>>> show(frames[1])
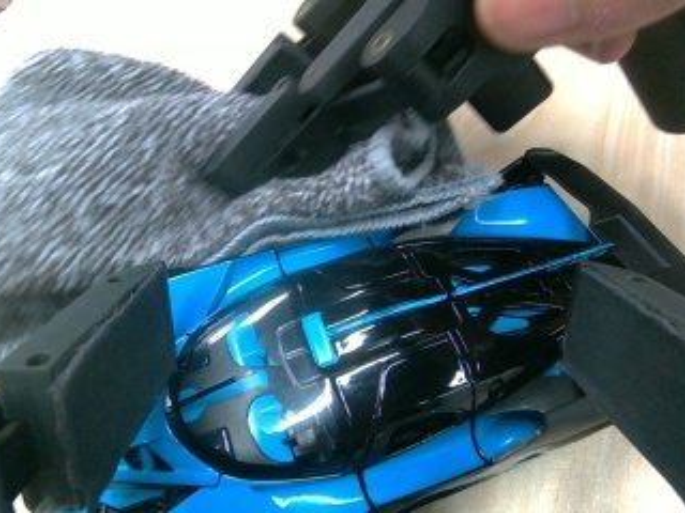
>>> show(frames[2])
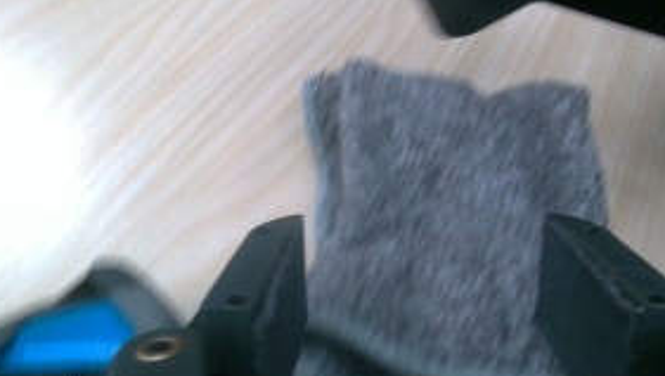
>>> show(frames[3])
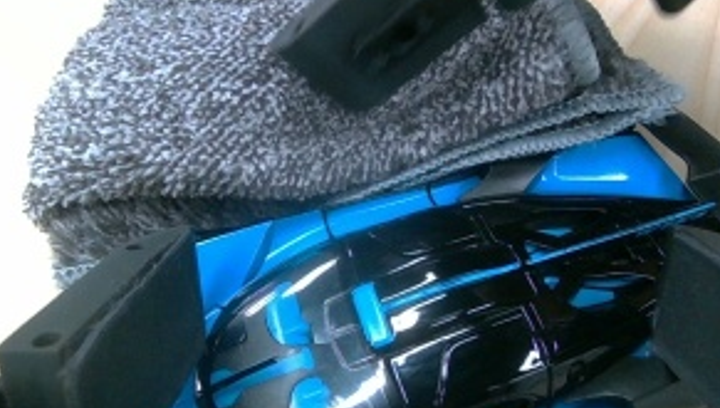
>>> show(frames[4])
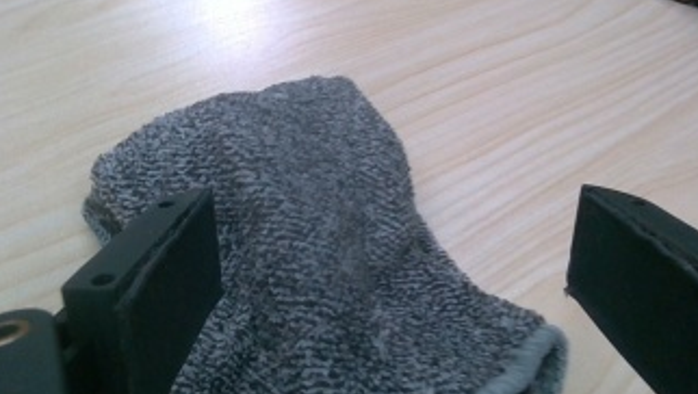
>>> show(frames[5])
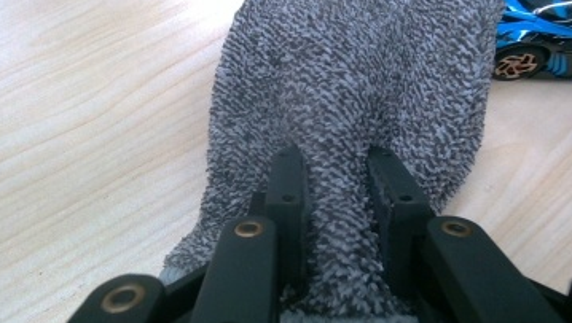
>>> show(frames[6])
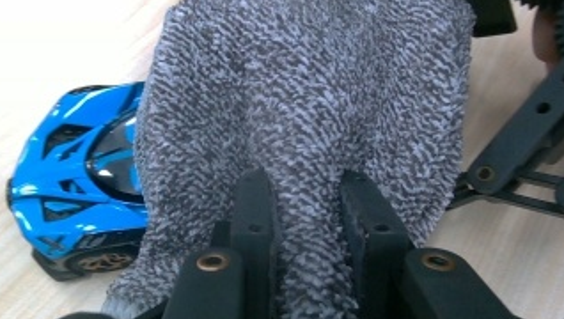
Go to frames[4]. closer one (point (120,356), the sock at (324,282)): Point (120,356).
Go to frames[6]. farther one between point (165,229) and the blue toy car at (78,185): The blue toy car at (78,185).
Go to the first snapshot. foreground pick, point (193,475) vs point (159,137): Point (193,475).
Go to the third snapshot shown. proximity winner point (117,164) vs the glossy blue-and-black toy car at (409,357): The glossy blue-and-black toy car at (409,357).
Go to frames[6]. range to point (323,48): 10.6 centimeters.
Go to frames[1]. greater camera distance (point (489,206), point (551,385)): Point (489,206).
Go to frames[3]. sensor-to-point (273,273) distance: 10.8 centimeters.
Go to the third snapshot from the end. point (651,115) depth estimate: 22.6 centimeters.
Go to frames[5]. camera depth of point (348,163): 9.5 centimeters.
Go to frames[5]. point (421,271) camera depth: 7.3 centimeters.
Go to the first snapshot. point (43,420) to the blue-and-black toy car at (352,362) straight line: 5.2 centimeters.
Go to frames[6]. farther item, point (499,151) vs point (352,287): Point (499,151).
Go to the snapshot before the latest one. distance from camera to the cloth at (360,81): 10.0 centimeters.
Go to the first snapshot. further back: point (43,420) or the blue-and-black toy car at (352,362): The blue-and-black toy car at (352,362).
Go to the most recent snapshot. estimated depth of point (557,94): 10.9 centimeters.
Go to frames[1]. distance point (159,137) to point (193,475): 8.2 centimeters.
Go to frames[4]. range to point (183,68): 21.3 centimeters.
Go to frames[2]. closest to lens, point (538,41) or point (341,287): Point (341,287).
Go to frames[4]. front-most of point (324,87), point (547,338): Point (547,338).
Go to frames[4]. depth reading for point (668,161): 21.1 centimeters.
